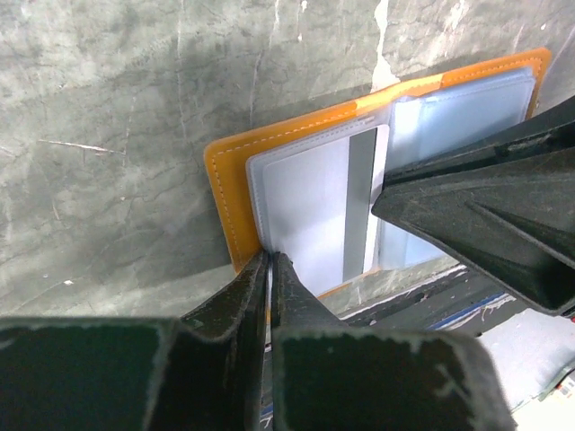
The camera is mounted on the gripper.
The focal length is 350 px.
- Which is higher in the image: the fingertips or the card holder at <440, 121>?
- In the image, the card holder at <440, 121> appears higher than the fingertips.
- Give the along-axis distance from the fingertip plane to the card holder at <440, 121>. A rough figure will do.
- Moving straight along its axis, the tool tip reaches the level of the card holder at <440, 121> after 45mm.
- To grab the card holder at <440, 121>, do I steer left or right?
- In this image, the card holder at <440, 121> sits on the gripper's right.
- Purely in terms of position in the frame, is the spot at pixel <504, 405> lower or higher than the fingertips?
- In the frame, the spot at pixel <504, 405> appears lower than the fingertips.
